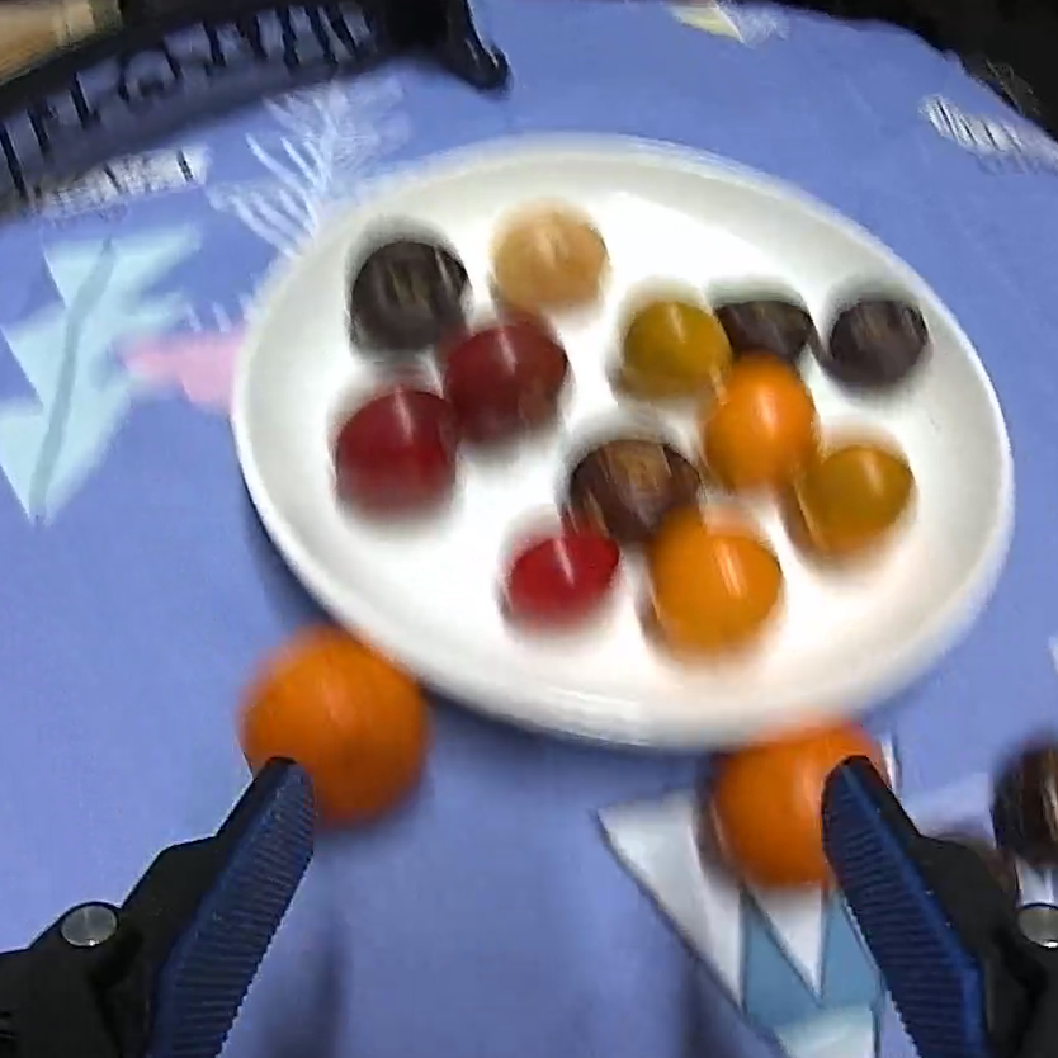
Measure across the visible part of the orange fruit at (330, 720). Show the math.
Actual span ≈ 4.4 cm
Edges: (261, 669), (414, 782)
Span in the image = √((414 - 261)² + (782 - 669)²) = 190 px
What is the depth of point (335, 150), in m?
0.360
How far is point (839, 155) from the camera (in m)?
0.385
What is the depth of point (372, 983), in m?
0.167
